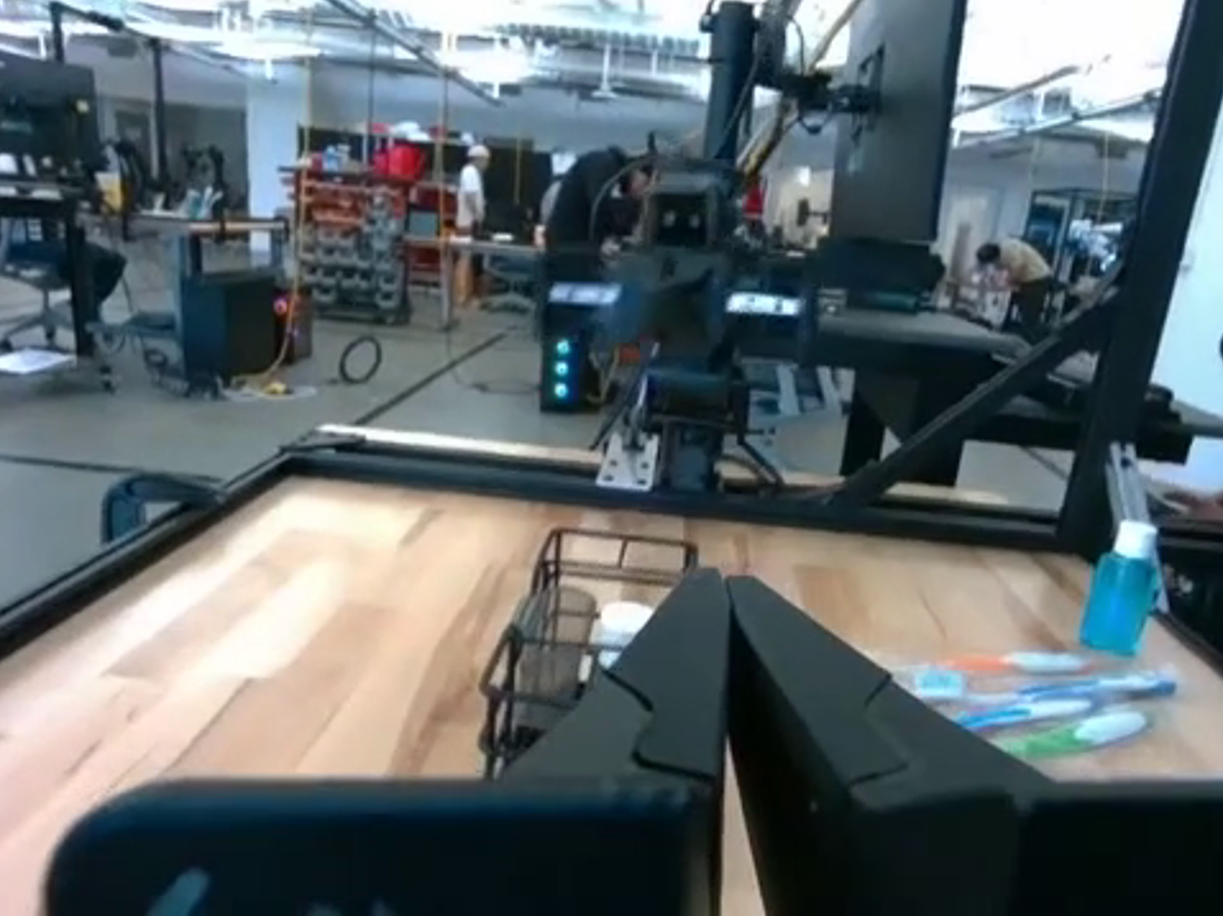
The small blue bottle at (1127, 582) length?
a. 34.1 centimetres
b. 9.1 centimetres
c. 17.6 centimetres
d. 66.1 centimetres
b.
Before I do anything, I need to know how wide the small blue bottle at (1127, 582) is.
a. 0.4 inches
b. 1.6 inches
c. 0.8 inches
b.
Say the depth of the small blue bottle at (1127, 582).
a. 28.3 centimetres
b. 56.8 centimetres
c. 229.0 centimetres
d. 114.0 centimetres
b.
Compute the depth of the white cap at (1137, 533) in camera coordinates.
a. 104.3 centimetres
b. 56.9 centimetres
b.
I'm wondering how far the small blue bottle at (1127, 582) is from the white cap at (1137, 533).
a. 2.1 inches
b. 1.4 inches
b.
